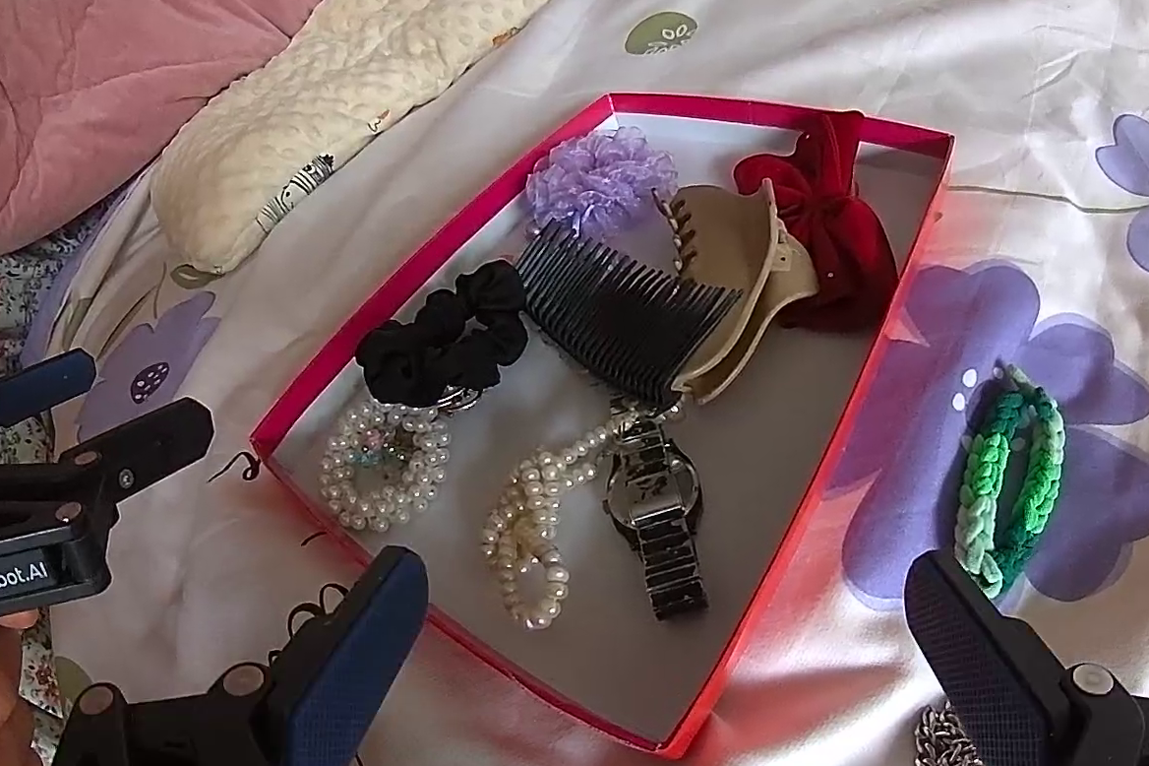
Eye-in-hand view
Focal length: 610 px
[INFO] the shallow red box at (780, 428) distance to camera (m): 0.20
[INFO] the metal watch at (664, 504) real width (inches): 1
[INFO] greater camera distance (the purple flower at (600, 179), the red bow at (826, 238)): purple flower
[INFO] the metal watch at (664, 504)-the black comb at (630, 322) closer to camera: metal watch
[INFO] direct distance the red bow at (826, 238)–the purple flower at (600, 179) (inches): 4
